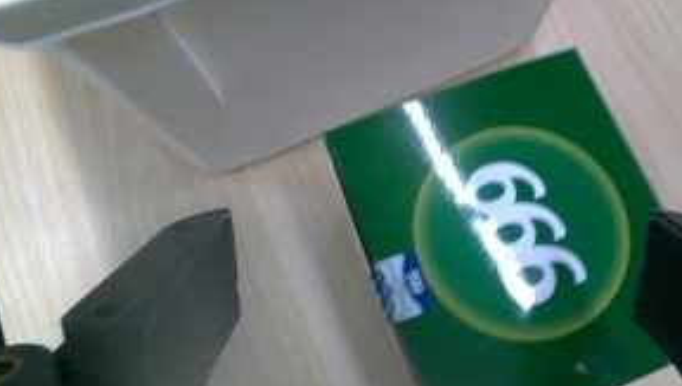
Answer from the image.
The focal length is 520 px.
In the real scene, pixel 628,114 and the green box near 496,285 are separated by 13.2cm, point to point.
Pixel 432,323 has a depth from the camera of 12.0cm.
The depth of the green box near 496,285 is 12.0cm.
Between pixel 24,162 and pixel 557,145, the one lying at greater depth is pixel 24,162.
